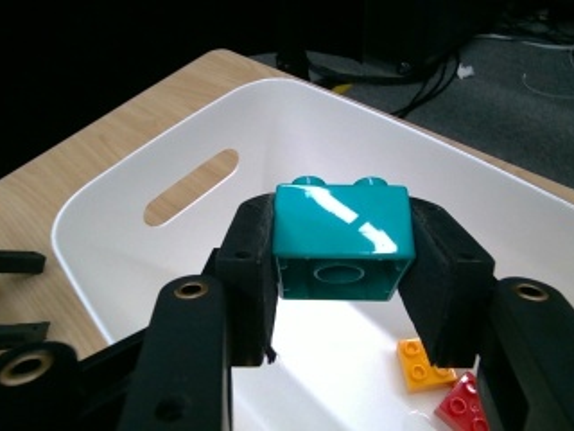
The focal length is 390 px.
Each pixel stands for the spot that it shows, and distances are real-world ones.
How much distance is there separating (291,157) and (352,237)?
227mm

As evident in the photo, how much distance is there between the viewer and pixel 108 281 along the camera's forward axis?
0.770ft

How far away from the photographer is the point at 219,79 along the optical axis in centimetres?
55.9

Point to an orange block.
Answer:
(422, 367)

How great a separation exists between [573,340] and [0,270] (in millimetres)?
437

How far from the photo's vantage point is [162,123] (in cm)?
51.5

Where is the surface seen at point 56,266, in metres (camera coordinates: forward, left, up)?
(0.393, 0.226, -0.050)

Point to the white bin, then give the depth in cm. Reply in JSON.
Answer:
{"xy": [555, 223], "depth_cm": 18.0}

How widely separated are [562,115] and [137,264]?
1.548 meters

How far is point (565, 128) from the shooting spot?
50.50 inches

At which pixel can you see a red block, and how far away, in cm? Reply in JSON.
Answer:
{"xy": [465, 408], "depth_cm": 23.4}

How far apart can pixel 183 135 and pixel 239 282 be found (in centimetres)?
20.3

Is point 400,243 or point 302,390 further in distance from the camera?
point 302,390

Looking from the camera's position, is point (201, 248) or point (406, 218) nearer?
point (406, 218)

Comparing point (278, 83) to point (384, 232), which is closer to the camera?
point (384, 232)

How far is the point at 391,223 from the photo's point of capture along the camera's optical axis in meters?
0.093

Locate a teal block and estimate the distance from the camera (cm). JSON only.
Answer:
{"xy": [343, 237], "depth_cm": 9.3}

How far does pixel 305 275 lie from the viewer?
0.105 m

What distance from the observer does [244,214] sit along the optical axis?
0.093 metres

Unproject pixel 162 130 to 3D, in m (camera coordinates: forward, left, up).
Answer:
(0.506, 0.159, 0.109)

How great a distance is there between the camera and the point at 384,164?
24.9 cm
